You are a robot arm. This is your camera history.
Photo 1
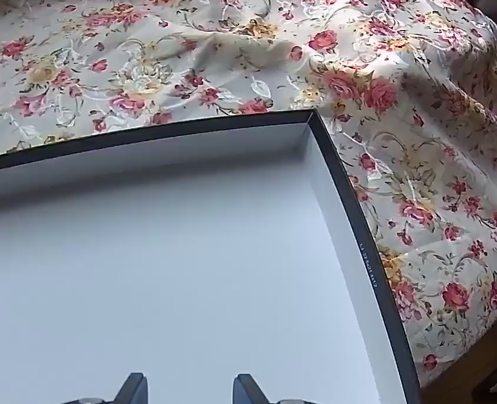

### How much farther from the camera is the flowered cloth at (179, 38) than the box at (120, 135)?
8.4 centimeters

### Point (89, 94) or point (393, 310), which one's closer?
Point (393, 310)

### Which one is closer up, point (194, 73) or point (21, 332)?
Point (21, 332)

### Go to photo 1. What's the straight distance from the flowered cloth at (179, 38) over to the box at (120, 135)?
12.7 centimeters

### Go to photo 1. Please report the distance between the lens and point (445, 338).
28.2 centimeters

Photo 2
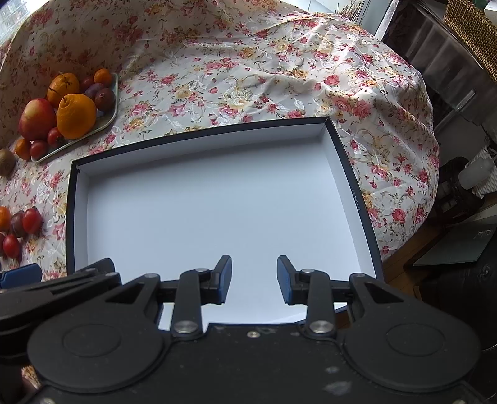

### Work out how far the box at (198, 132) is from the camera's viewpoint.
24.4 centimeters

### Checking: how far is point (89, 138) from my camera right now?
27.9 centimeters

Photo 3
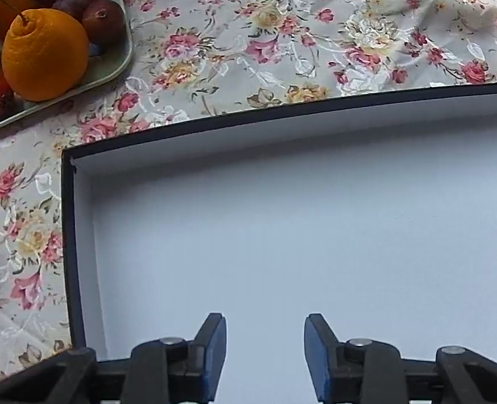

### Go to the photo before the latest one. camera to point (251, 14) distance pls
38.3 centimeters

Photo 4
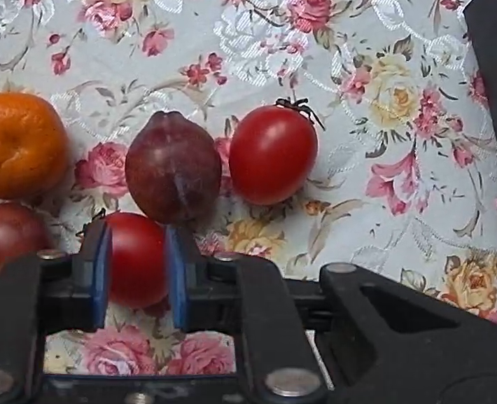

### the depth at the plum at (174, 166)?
18.0 centimeters

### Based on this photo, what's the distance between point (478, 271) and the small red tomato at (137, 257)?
14.4 centimeters

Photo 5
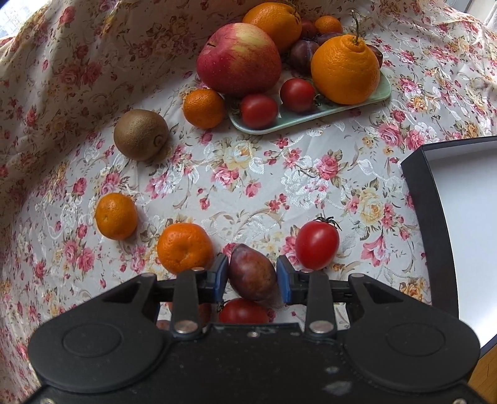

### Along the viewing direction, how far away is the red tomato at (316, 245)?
15.5 centimeters

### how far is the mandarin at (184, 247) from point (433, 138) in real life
27.3 centimeters

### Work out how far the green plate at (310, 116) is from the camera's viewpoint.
20.1 centimeters

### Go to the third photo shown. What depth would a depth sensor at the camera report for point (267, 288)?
24.4 centimeters

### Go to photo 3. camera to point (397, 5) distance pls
30.5 centimeters

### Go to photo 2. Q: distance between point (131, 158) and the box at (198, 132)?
8.9 centimeters

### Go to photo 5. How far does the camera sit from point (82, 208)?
21.2 centimeters

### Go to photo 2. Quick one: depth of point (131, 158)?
24.7 centimeters

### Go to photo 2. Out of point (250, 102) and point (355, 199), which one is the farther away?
Point (250, 102)

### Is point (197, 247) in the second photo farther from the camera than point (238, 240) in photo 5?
Yes

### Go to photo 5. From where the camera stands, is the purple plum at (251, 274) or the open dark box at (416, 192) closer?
The purple plum

